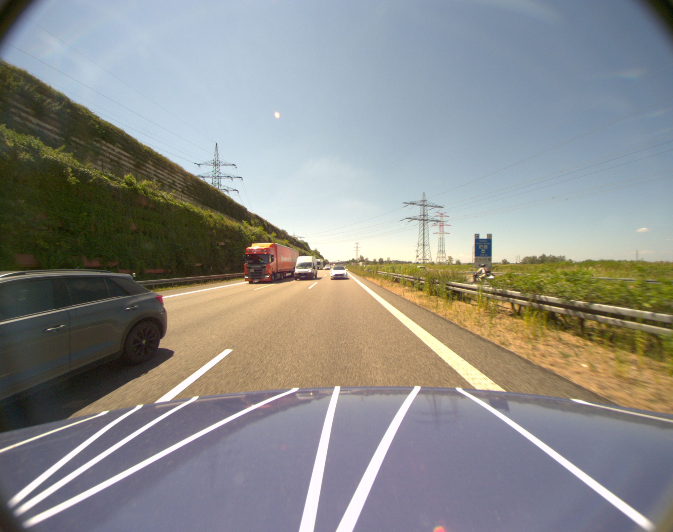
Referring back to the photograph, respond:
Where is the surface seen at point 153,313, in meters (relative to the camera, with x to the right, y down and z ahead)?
(-3.18, 0.77, 4.08)

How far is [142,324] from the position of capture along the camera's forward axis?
381 centimetres

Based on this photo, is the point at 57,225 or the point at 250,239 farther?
the point at 250,239

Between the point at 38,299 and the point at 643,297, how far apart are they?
826 cm

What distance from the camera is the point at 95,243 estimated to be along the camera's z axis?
16.0 metres

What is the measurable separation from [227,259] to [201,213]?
7.57 metres

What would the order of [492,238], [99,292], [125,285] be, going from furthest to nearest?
[492,238], [125,285], [99,292]

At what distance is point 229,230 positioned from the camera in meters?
37.3

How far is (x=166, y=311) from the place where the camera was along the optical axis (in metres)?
4.54

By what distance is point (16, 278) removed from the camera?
1146 cm

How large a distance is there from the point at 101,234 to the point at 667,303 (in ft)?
82.7

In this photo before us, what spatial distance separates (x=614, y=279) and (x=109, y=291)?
30324 mm

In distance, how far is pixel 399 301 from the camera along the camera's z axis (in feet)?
33.4

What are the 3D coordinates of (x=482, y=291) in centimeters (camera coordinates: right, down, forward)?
(424, 67, 695)

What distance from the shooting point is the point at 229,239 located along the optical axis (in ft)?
121

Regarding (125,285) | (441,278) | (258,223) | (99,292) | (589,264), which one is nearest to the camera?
(99,292)

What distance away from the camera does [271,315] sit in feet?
26.5

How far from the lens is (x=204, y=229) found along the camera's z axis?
29814 mm

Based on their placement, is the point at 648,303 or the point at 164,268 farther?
the point at 164,268

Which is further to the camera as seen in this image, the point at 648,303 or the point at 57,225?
the point at 57,225

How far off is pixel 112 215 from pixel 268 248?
37.7ft

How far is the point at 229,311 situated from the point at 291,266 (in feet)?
75.8

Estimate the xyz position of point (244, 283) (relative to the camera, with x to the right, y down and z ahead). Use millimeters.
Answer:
(-9405, 1491, 23919)
